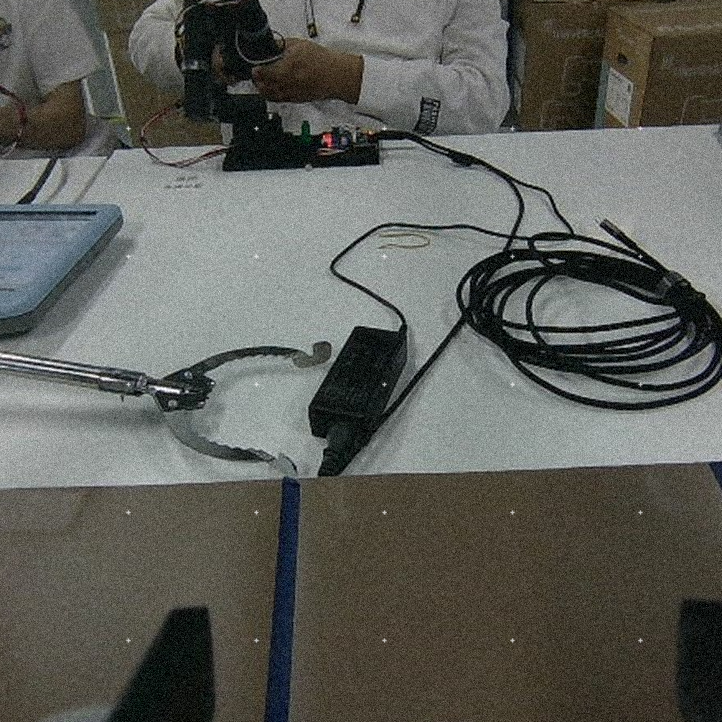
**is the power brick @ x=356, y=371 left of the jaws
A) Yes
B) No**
A)

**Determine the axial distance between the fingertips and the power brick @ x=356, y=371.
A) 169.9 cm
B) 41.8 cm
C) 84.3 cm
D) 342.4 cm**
B)

